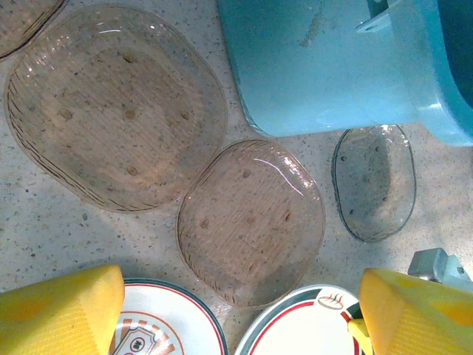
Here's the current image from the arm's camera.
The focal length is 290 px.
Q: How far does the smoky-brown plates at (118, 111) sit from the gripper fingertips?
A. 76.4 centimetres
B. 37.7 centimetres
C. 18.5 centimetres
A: C. 18.5 centimetres
